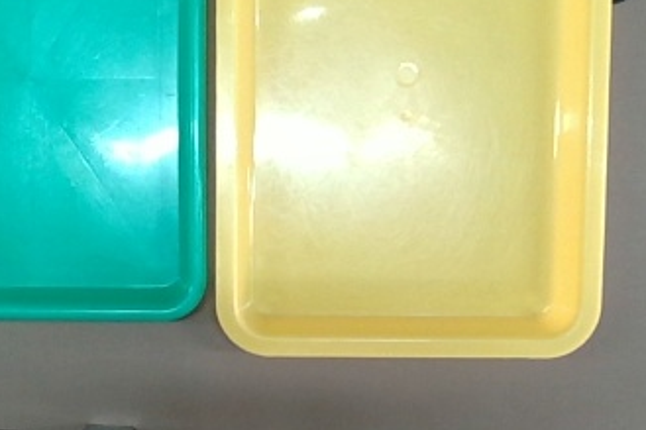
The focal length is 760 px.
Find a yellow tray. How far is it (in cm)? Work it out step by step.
Location: (413, 48)
Edge pixels: (216, 108), (605, 108)
Apparent size = 605 − 216 = 389 px
Actual size ≈ 26.4 cm
Distance = focal length × actual size ÷ apparent size = 760 × 26.4 ÷ 389 = 51.6 cm
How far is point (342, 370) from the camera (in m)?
0.551
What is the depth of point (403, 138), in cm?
53.9
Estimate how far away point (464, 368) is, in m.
0.550
